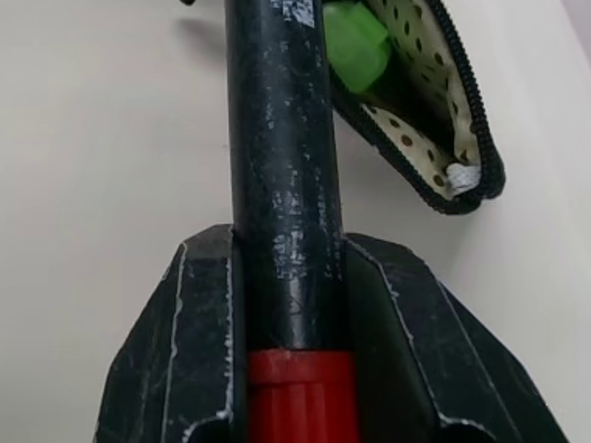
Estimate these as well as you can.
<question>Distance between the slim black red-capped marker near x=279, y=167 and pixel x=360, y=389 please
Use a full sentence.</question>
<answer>The vector from the slim black red-capped marker near x=279, y=167 to pixel x=360, y=389 has a length of 3.5 cm.</answer>
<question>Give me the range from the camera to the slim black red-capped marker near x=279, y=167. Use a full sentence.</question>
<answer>The slim black red-capped marker near x=279, y=167 is at a depth of 9.6 cm.</answer>
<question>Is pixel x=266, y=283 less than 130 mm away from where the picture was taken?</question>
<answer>yes</answer>
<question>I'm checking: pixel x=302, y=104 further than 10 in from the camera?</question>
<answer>no</answer>
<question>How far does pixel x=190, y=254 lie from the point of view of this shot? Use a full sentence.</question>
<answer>The camera is separated from pixel x=190, y=254 by 8.6 cm.</answer>
